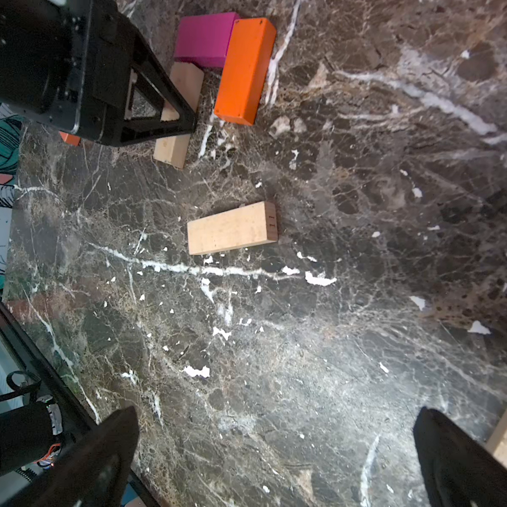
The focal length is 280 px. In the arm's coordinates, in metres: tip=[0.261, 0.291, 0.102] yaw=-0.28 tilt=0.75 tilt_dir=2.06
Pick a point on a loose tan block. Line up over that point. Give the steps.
Loose tan block: pixel (231, 228)
Spot straight below the gripper: (355, 358)
Gap right in the picture: about -0.082 m
Gap up in the picture: about 0.076 m
Picture right, in the arm's axes = (cos(yaw), sin(yaw)) = (cos(-0.28), sin(-0.28)) = (0.961, -0.276)
Picture up, in the arm's axes = (-sin(yaw), cos(yaw)) = (0.276, 0.961)
Move = gap right * picture right + gap up * picture up = -0.082 * (0.961, -0.276) + 0.076 * (0.276, 0.961) = (-0.058, 0.096) m
New position = tip + move = (0.261, 0.291) + (-0.058, 0.096) = (0.203, 0.387) m
Length of the move = sqrt((-0.058)^2 + 0.096^2) = 0.112 m
Lined up already (within 0.02 m)? 0.112 >= 0.02, so no
